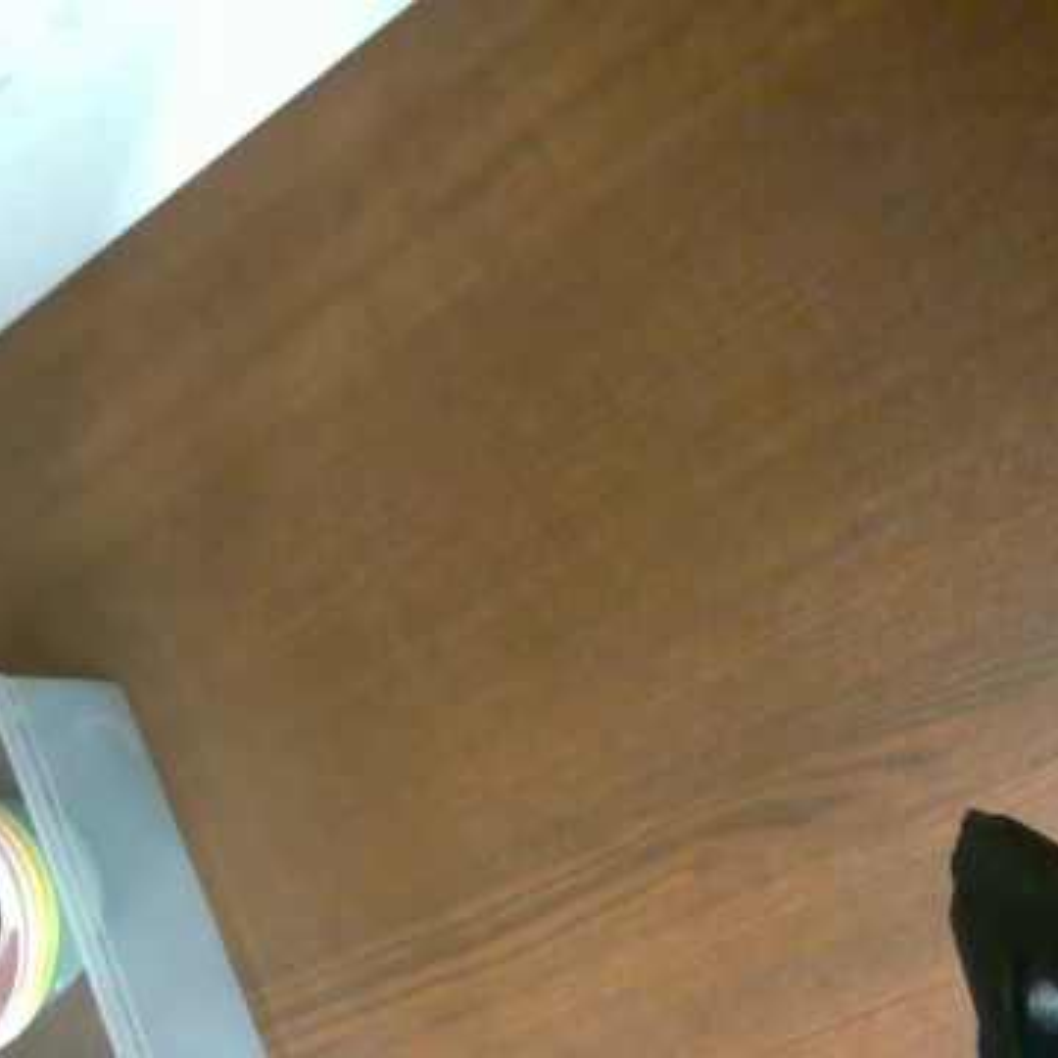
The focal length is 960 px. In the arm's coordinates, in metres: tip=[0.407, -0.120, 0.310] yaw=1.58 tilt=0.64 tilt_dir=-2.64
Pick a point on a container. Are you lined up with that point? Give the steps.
Container: pixel (30, 745)
Going straight down, the gripper lands at: (709, 707)
Offset right in the picture ≈ -0.269 m
Offset up in the picture ≈ -0.020 m
Picture right, in the arm's axes = (cos(yaw), sin(yaw)) = (cos(1.58), sin(1.58)) = (-0.009, 1.000)
Picture up, in the arm's axes = (-sin(yaw), cos(yaw)) = (-1.000, -0.009)
Move = offset right * picture right + offset up * picture up = -0.269 * (-0.009, 1.000) + (-0.020) * (-1.000, -0.009) = (0.022, -0.269) m
Goal = tip + move = (0.407, -0.120) + (0.022, -0.269) = (0.429, -0.389) m
Length of the move = sqrt(0.022^2 + (-0.269)^2) = 0.270 m
Lined up (within 0.02 m)? 0.270 >= 0.02, so no
